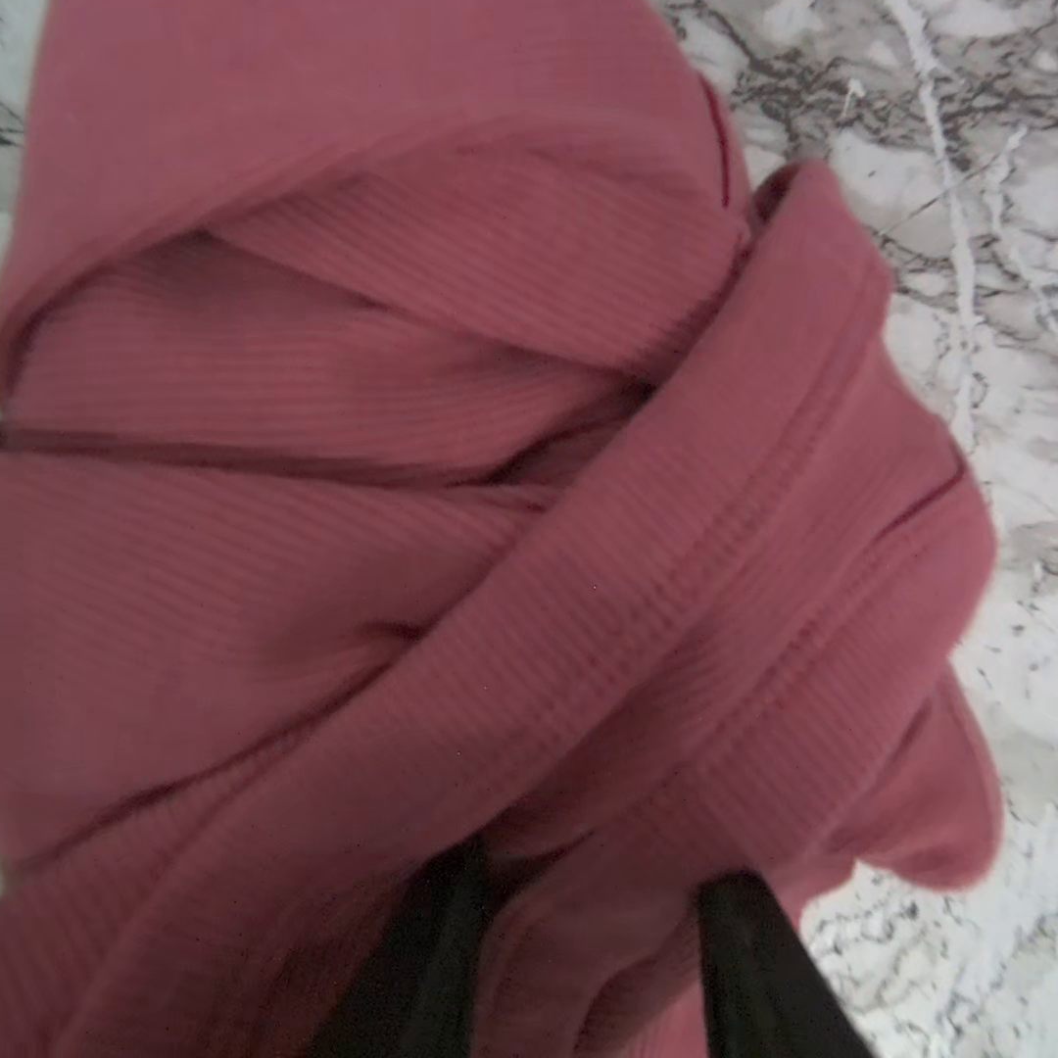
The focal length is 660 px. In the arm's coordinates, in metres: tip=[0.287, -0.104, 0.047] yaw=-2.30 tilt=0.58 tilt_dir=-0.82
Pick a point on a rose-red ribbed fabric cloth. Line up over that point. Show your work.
Rose-red ribbed fabric cloth: pixel (430, 393)
Going straight down, the gripper lands at: (577, 865)
Error right in the picture ~ -0.019 m
Error up in the picture ~ 0.058 m
Picture right, in the arm's axes = (cos(yaw), sin(yaw)) = (cos(-2.30), sin(-2.30)) = (-0.666, -0.746)
Picture up, in the arm's axes = (-sin(yaw), cos(yaw)) = (0.746, -0.666)
Move = error right * picture right + error up * picture up = -0.019 * (-0.666, -0.746) + 0.058 * (0.746, -0.666) = (0.056, -0.024) m
New position = tip + move = (0.287, -0.104) + (0.056, -0.024) = (0.343, -0.128) m
Distance to move = sqrt(0.056**2 + (-0.024)**2) = 0.061 m
Lined up to begin with (within 0.02 m)? 0.061 >= 0.02, so no
